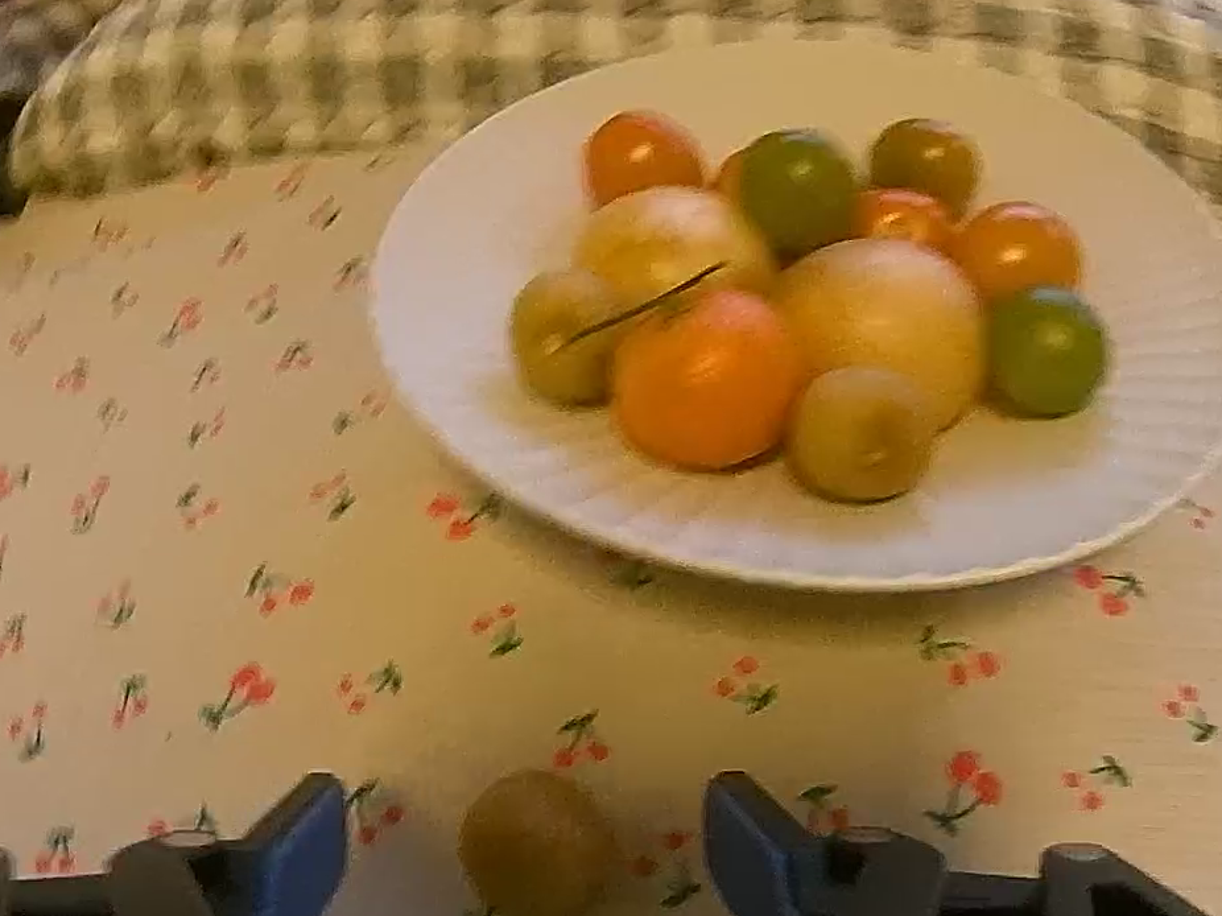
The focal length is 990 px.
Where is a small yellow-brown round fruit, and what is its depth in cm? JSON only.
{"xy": [535, 838], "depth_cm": 15.9}
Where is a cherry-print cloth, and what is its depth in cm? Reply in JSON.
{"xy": [124, 553], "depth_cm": 24.3}
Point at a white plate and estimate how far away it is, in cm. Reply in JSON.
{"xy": [1011, 494], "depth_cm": 17.1}
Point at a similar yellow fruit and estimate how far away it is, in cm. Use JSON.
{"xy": [858, 302], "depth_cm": 18.5}
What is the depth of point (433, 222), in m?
0.240
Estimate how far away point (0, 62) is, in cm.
38.5
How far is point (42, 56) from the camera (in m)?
0.410
